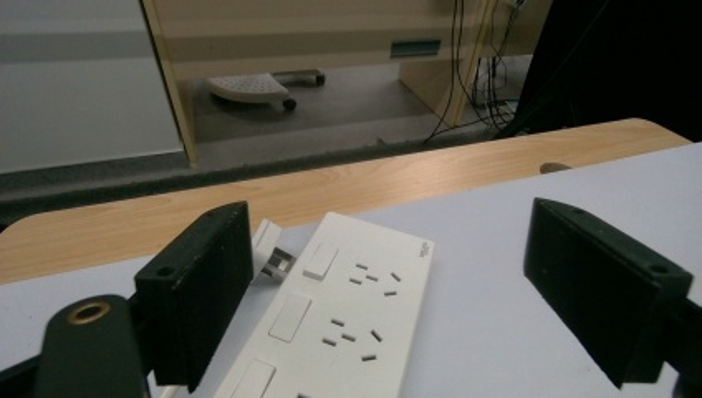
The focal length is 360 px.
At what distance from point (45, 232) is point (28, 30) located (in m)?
1.04

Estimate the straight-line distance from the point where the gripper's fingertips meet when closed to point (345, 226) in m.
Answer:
0.16

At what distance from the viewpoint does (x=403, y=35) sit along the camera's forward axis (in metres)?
1.40

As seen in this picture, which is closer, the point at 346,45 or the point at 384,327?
the point at 384,327

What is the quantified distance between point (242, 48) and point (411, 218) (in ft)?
3.73

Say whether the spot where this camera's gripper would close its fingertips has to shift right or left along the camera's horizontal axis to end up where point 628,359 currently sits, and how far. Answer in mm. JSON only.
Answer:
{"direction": "right", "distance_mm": 43}

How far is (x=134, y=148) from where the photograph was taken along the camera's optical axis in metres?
1.28

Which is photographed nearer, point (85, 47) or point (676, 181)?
point (676, 181)

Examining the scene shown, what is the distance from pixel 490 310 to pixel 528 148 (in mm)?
290

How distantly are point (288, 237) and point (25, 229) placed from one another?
0.752ft

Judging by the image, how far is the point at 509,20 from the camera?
4.762ft

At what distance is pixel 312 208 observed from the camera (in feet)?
1.15

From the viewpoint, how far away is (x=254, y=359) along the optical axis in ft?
0.62

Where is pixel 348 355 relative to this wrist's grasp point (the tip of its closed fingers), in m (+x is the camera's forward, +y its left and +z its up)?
(0.082, 0.011, -0.079)

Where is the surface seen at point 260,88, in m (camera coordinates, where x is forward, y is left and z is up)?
(1.702, 0.423, 0.520)

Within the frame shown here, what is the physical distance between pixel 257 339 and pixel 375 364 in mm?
66

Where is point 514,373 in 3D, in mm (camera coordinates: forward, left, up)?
(217, -100, -107)

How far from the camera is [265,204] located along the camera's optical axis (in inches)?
13.77

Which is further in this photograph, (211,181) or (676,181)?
(211,181)

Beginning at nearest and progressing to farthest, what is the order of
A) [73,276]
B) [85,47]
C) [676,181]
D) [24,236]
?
[73,276] < [24,236] < [676,181] < [85,47]

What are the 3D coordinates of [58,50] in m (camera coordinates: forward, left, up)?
(1.026, 0.840, 0.426)

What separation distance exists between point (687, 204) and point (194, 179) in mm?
1327

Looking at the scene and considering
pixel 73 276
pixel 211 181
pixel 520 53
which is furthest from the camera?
pixel 520 53

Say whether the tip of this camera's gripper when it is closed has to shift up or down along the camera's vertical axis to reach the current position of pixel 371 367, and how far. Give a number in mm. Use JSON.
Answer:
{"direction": "down", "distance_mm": 83}

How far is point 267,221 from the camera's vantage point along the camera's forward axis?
0.25 metres

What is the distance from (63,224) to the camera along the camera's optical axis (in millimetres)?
311

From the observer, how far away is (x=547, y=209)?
0.304 feet
